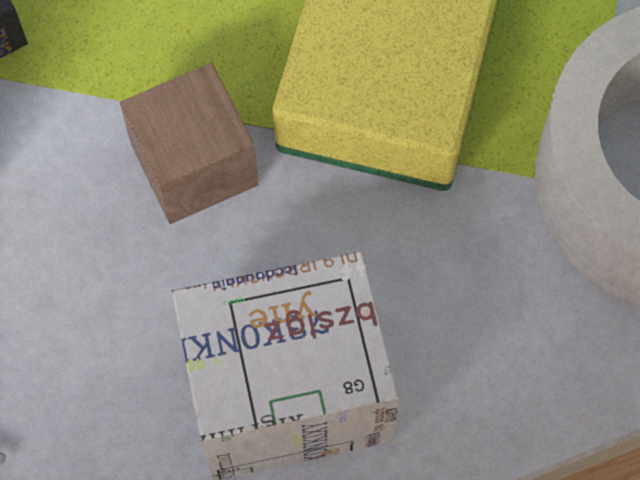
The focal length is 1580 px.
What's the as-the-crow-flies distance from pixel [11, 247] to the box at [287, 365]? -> about 144 mm
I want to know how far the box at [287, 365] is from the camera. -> about 545 mm
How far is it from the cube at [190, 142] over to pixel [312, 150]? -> about 55 mm
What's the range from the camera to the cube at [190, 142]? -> about 599 mm
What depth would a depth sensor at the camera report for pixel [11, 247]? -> about 627 mm
